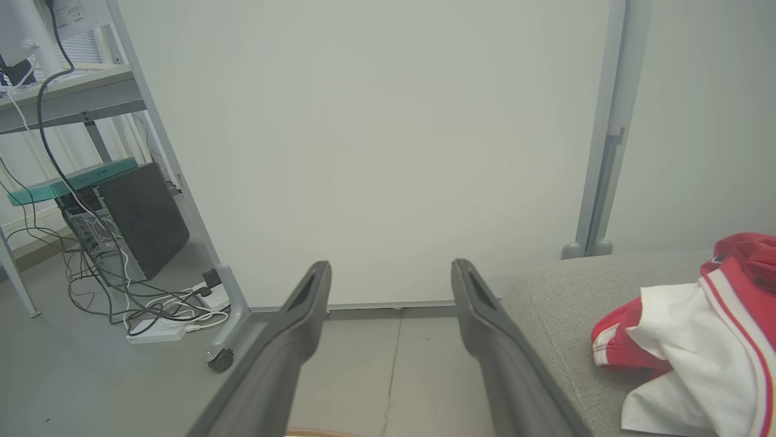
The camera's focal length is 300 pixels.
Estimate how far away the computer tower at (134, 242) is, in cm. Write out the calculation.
Physical size: about 47.4 cm
Edges: (105, 179), (151, 278)
Size in pixels = sqrt((151 - 105)^2 + (278 - 179)^2) = 109 px
Depth = focal length * physical size / size in pixels = 300 * 47.4 / 109 = 130.5 cm
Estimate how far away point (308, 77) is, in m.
0.619
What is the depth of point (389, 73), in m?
0.603
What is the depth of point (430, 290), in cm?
85.1
